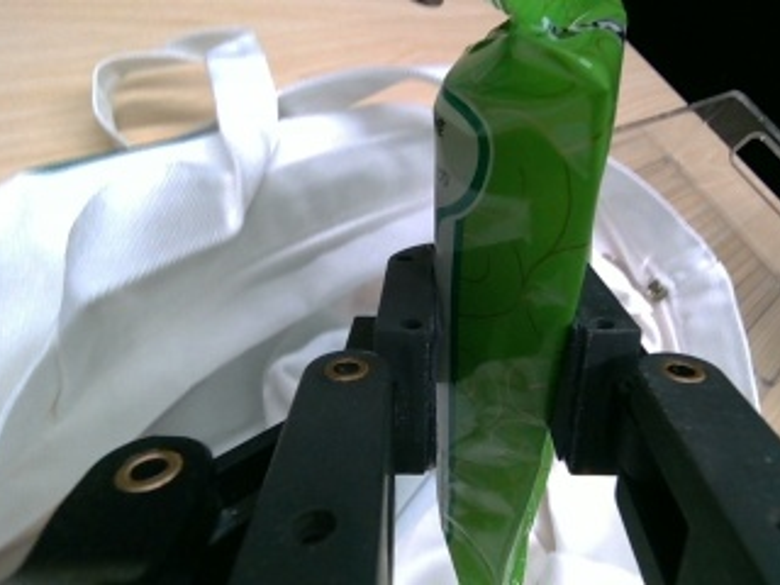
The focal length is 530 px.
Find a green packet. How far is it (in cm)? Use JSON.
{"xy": [525, 106], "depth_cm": 6.9}
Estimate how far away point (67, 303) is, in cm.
11.4
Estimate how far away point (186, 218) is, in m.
0.130
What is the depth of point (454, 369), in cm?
9.1
